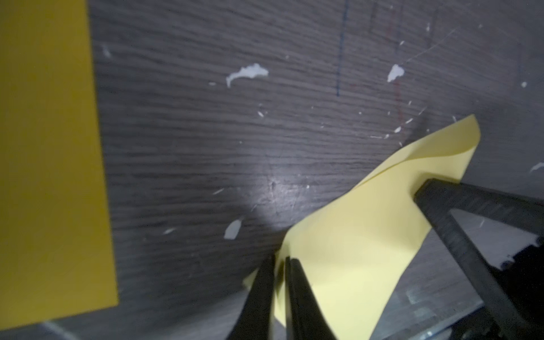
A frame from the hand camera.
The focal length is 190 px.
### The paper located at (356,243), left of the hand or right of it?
Right, that's it.

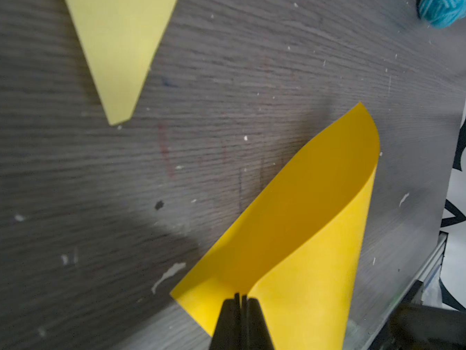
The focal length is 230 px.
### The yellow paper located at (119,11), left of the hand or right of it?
Left, that's it.

